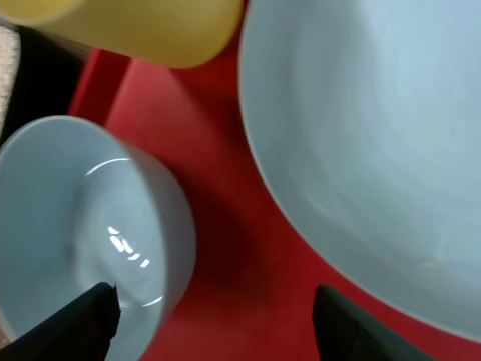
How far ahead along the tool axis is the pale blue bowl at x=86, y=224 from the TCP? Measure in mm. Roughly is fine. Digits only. 100
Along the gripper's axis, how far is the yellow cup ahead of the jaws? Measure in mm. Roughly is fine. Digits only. 56
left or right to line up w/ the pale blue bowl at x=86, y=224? left
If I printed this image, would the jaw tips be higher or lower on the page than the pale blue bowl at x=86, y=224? lower
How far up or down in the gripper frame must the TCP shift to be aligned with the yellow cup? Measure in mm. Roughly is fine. up by 71
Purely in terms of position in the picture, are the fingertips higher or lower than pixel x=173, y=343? higher
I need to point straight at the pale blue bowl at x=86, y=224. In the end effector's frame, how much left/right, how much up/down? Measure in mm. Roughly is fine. left by 79 / down by 38
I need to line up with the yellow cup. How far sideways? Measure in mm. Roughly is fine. left by 14
